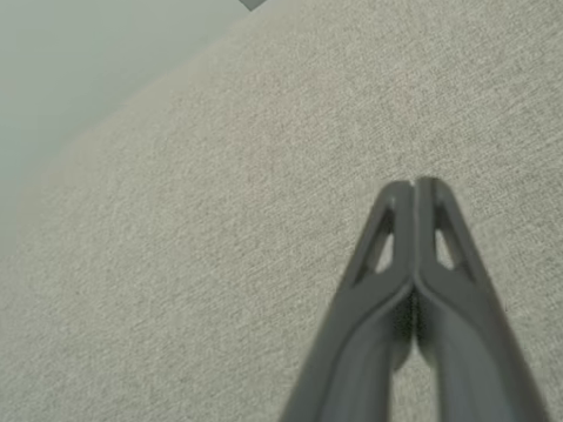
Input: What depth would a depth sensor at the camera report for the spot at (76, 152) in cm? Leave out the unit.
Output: 52.1
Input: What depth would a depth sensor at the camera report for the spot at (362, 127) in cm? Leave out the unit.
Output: 25.6
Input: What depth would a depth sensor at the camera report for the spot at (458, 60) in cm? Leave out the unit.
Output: 23.6
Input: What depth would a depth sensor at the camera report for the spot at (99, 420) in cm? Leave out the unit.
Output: 27.6
